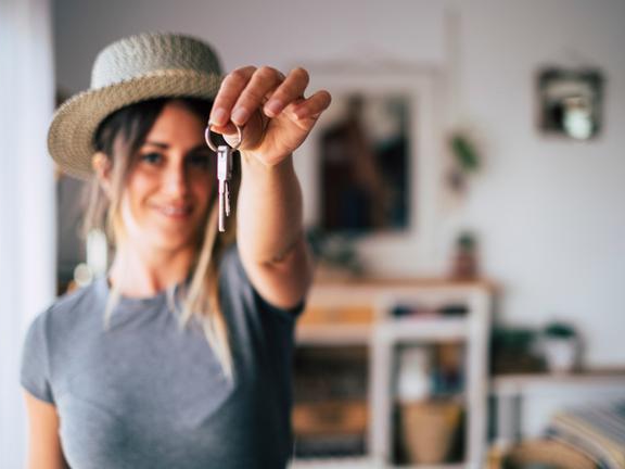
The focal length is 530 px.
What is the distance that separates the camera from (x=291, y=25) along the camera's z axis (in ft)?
9.77

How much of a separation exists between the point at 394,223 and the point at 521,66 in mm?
1182

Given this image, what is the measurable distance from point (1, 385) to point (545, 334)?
2.73m

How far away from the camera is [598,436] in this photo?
2.36 metres

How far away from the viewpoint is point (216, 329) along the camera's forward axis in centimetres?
79

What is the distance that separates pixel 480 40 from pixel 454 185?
0.85 metres

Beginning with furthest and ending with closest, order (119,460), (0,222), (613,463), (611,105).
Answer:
(611,105) → (613,463) → (0,222) → (119,460)

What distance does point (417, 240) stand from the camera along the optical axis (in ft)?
10.2

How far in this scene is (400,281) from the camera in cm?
290

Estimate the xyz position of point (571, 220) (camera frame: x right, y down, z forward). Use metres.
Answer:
(1.57, -0.08, 3.20)

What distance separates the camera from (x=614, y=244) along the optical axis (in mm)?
3254

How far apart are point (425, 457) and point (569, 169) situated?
187cm

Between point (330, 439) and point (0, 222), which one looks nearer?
point (0, 222)

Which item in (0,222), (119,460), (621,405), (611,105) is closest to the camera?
(119,460)

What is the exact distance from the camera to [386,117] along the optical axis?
3002 millimetres

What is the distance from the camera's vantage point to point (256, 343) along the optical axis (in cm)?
81

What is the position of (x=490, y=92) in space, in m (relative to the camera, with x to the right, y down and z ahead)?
(1.04, -0.83, 3.08)

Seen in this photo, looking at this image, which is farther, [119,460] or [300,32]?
[300,32]

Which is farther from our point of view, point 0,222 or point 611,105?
point 611,105

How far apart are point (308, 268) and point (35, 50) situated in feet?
4.51

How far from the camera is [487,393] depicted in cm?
295

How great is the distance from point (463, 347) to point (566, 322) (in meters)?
0.80

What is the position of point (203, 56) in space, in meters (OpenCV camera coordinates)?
(-0.16, -0.27, 0.80)
